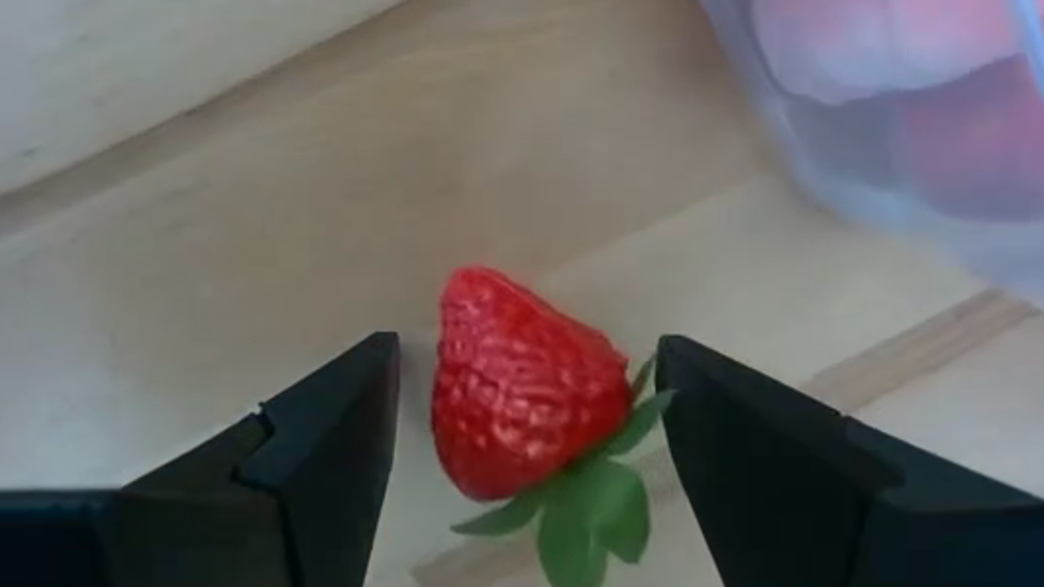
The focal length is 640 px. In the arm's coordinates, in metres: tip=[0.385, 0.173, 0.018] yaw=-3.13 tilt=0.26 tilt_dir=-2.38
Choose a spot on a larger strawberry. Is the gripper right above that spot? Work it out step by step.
Larger strawberry: pixel (534, 393)
Going straight down, the gripper lands at: (531, 362)
Gap right in the image ≈ -0.003 m
Gap up in the image ≈ 0.000 m
Image right, in the arm's axes = (cos(yaw), sin(yaw)) = (cos(-3.13), sin(-3.13)) = (-1.000, -0.012)
Image up, in the arm's axes = (-sin(yaw), cos(yaw)) = (0.012, -1.000)
Move = gap right * image right + gap up * image up = -0.003 * (-1.000, -0.012) + 0.000 * (0.012, -1.000) = (0.003, 0.000) m
New position = tip + move = (0.385, 0.173) + (0.003, 0.000) = (0.388, 0.173) m
Length of the move = sqrt(0.003^2 + 0.000^2) = 0.003 m
Lined up (within 0.02 m)? 0.003 < 0.02, so yes
